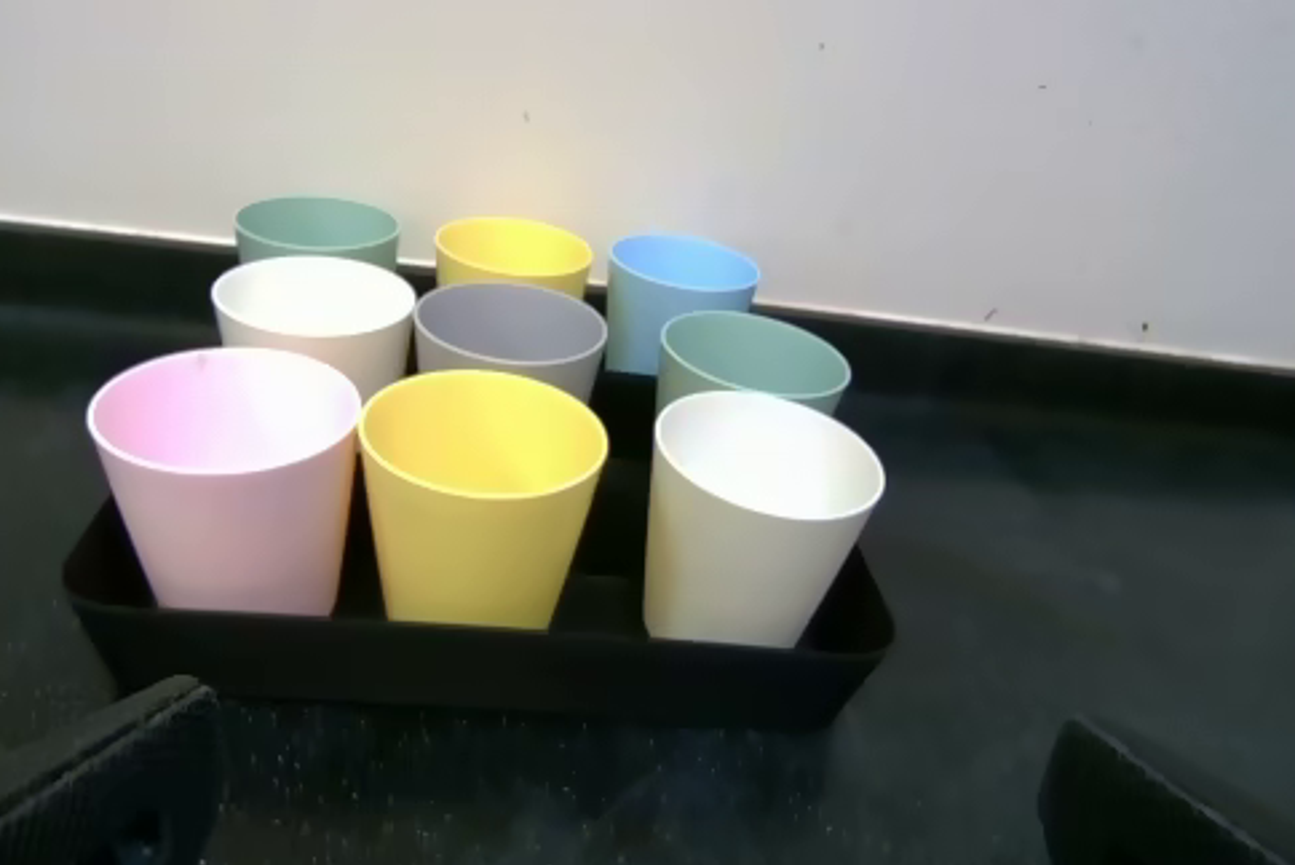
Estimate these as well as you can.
Quick one: is the yellow cup seen at <485, 443> closer to the lens than the green cup seen at <295, 218>, or farther?
=> closer
Which way across the photo must the black tray seen at <587, 668> be dragged so that it reaches the green cup seen at <295, 218>? Answer right or left.
=> left
the move from the black tray seen at <587, 668> to the yellow cup seen at <485, 443> in camera left/right, up/down, forward/back? Give it in centimeters.
=> 3.5 left / 7.1 up / 2.9 forward
Benchmarked against the pink cup seen at <223, 424>, is the green cup seen at <295, 218> farther or closer from the viewer's standpoint?
=> farther
